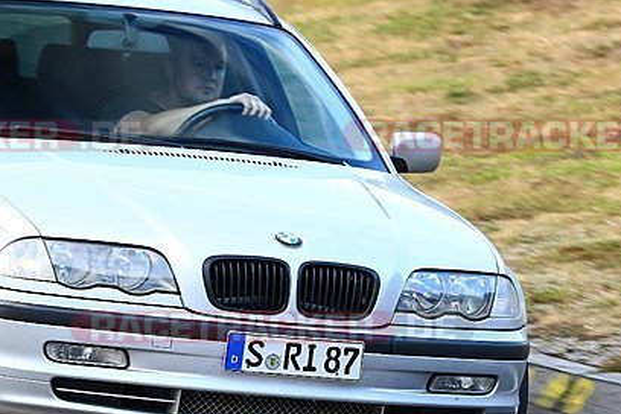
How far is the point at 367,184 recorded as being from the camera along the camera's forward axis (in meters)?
15.4

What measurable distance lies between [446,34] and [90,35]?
1846cm

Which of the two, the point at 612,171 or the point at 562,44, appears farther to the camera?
the point at 562,44

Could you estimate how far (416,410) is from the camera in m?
14.0

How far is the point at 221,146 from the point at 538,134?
1304 centimetres

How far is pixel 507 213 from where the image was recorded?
2465cm

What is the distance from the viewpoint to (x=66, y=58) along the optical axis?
15.9 metres

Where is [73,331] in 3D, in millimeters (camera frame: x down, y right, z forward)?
(382, -729, 13364)

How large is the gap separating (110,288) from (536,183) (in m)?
12.7

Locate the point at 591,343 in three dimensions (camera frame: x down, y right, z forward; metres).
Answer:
(0.61, 1.27, 19.58)

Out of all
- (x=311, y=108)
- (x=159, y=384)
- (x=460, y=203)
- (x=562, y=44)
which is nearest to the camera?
(x=159, y=384)

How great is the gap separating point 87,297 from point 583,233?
10.3 m

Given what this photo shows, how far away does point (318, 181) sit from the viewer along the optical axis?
15095mm

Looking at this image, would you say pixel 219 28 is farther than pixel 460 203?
No

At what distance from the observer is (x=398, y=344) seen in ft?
45.1

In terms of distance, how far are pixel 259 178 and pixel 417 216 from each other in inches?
22.1

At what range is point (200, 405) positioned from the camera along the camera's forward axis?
13471 millimetres

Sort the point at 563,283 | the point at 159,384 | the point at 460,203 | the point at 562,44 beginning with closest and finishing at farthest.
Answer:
the point at 159,384, the point at 563,283, the point at 460,203, the point at 562,44

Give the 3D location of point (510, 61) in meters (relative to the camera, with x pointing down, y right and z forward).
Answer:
(-1.08, 1.49, 32.29)

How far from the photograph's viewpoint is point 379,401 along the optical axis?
13727 mm

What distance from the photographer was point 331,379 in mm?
13584

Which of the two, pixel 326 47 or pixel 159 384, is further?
pixel 326 47

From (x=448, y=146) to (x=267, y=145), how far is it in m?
12.7
